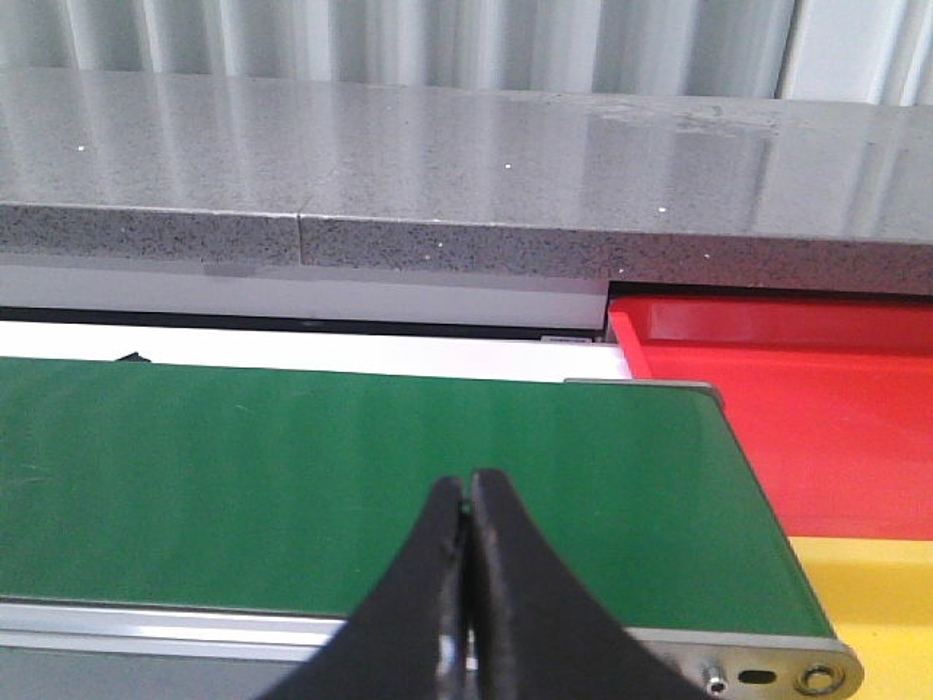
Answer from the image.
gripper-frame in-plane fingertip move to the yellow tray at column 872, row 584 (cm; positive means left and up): -17.4, -14.1
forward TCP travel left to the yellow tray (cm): 16.0
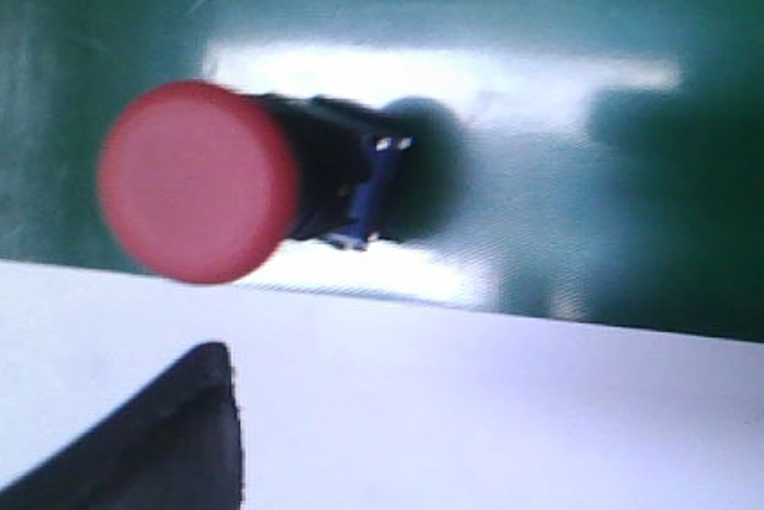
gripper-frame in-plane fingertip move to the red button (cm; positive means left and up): 4.5, 2.4
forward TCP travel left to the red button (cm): 1.7
